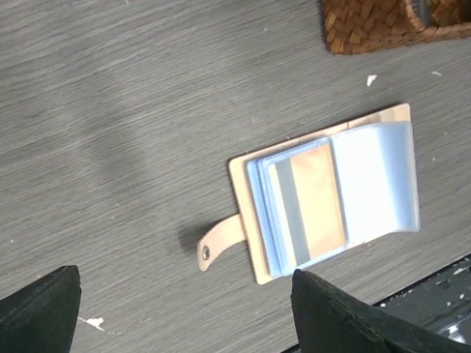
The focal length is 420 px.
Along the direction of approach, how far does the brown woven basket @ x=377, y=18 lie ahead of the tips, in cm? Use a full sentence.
The approach depth from the fingertips to the brown woven basket @ x=377, y=18 is about 18.0 centimetres.
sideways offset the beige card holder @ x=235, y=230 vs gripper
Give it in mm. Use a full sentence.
The left-right offset of the beige card holder @ x=235, y=230 with respect to the end effector is 37 millimetres to the right.
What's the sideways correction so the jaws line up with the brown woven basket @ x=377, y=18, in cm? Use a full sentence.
Seen from the wrist camera, the brown woven basket @ x=377, y=18 is offset from the fingertips by 12.0 centimetres to the right.
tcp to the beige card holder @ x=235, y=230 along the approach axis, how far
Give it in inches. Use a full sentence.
Ignoring sideways offset, the beige card holder @ x=235, y=230 is ahead of the fingertips along the tool axis by 4.6 inches.
